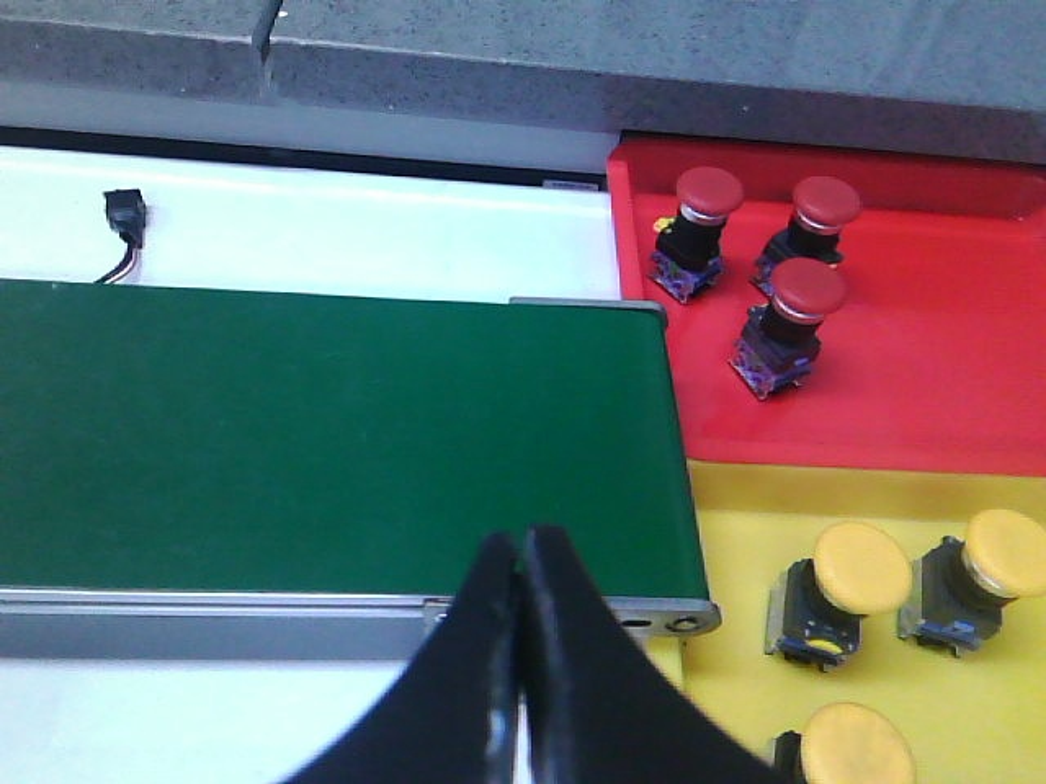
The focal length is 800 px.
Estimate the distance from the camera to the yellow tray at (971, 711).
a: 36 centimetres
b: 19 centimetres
a
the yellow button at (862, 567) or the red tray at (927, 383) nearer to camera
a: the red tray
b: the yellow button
b
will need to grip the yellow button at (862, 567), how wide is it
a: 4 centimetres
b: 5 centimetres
a
